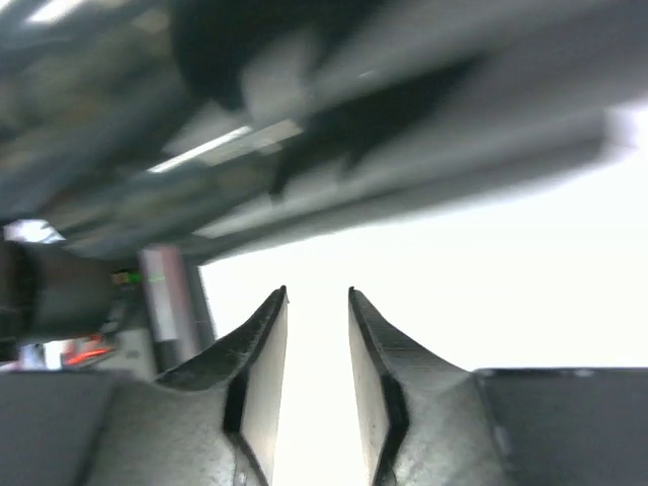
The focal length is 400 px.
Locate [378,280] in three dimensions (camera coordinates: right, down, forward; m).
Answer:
(0.029, 0.019, 0.206)

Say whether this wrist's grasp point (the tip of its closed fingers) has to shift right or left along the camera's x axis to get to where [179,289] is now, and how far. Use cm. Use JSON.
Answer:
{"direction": "left", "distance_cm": 9.1}

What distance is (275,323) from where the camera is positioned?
11.4 cm

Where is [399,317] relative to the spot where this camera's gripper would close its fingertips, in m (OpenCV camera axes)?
(0.041, 0.016, 0.050)

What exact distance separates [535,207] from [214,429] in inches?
6.78

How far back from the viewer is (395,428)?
61 millimetres

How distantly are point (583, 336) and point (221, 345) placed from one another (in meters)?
0.154

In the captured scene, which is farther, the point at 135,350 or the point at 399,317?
the point at 135,350

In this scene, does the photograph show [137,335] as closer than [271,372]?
No

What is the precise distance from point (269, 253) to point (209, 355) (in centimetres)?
14.8

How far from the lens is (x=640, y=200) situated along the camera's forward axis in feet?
0.531

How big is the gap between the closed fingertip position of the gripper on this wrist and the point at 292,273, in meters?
0.079

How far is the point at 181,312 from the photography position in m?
0.257

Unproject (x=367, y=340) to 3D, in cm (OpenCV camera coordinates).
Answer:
(1.1, 2.4, 9.8)

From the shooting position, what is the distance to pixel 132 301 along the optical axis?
26.9 centimetres

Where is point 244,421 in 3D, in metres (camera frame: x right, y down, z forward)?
(-0.014, 0.033, 0.072)

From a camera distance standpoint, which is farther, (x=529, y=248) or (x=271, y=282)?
(x=271, y=282)

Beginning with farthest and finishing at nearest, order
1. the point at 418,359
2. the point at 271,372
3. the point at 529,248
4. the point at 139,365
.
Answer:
the point at 139,365 → the point at 529,248 → the point at 271,372 → the point at 418,359

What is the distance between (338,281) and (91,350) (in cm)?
18.5

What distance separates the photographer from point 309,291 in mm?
221

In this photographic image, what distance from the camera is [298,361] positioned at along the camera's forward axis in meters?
0.221

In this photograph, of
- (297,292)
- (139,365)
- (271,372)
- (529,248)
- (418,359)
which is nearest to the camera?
(418,359)

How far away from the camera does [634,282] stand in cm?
16.0

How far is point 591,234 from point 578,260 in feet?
0.041

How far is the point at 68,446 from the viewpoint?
3.1 centimetres

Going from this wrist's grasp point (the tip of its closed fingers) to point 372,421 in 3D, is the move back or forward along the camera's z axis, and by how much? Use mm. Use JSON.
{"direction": "back", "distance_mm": 59}

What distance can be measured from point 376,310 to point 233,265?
142 mm
